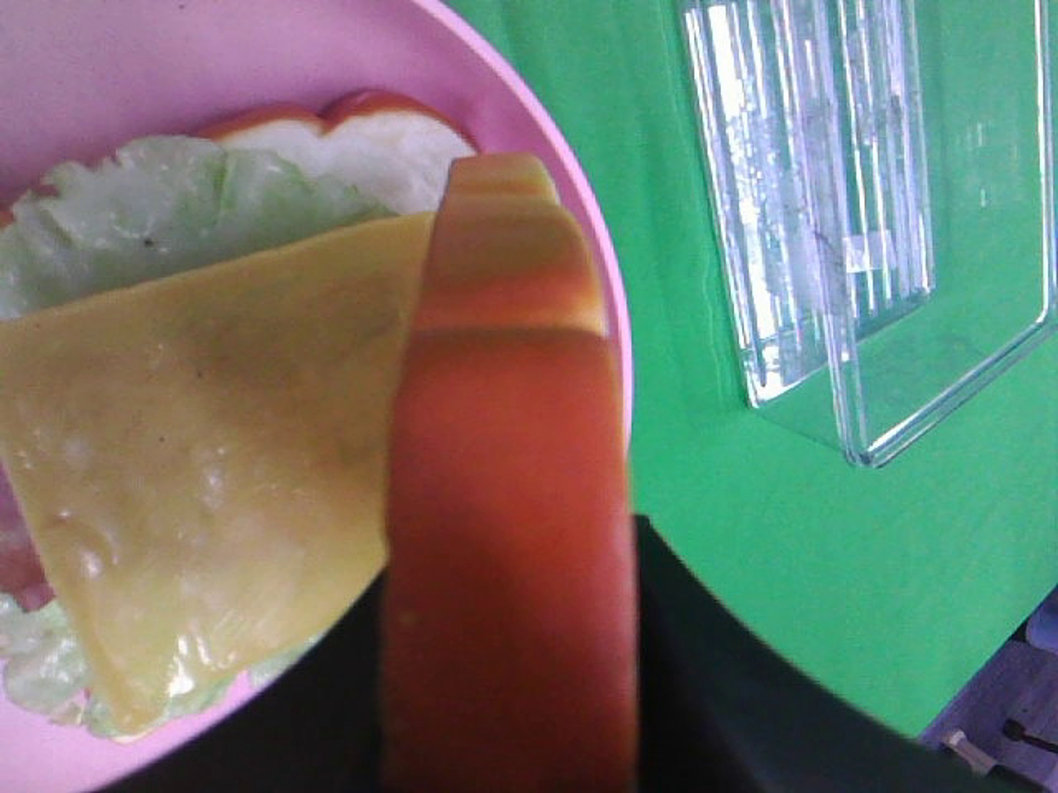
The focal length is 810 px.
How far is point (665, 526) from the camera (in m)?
0.285
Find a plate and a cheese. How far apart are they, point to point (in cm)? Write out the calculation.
Plate: pixel (101, 73), depth ≈ 15.6 cm
Cheese: pixel (195, 417), depth ≈ 14.4 cm
Offset in the image plane ≈ 6.8 cm
Depth offset = 15.6 − 14.4 = 1.2 cm
Distance = √(offset in the image plane² + depth offset²) = √(6.8² + 1.2²) = 6.9 cm
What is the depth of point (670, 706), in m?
0.074
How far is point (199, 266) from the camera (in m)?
0.153
